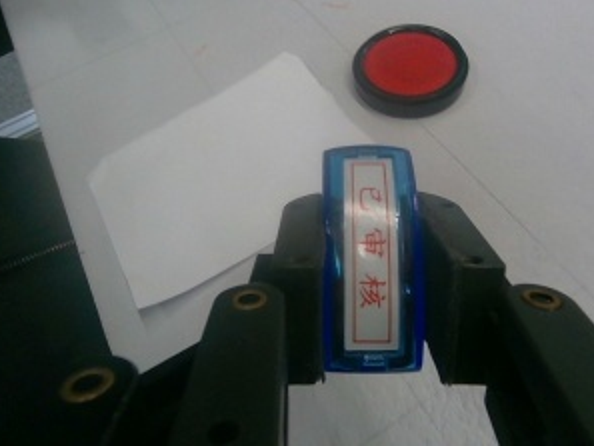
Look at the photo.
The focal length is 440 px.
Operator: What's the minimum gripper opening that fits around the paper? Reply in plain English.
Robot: The paper has a width of 14.8 cm.
